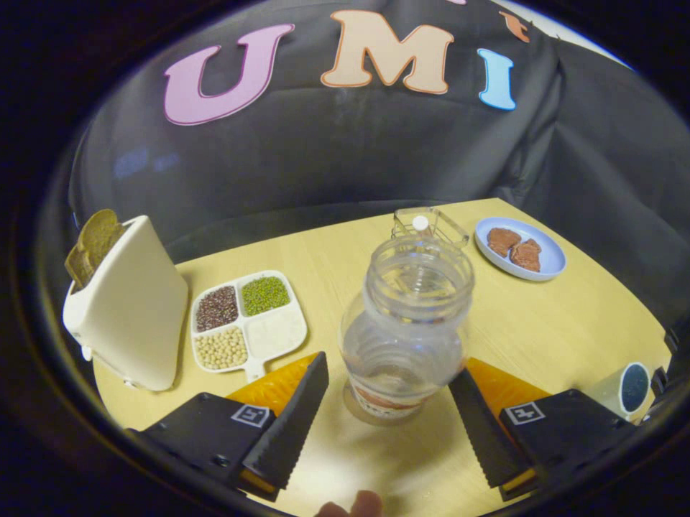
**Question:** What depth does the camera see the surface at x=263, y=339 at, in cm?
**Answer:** Around 25.2 cm.

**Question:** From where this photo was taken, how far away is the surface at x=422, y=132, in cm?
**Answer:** About 50.8 cm from the camera.

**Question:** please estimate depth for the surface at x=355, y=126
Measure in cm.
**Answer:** I'd estimate 46.5 cm.

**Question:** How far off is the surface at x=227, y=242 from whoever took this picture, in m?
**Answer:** I'd say 0.555 m.

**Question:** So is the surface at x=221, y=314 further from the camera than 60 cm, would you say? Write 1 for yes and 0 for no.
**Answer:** 0

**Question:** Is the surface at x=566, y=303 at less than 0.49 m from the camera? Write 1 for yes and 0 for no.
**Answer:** 1

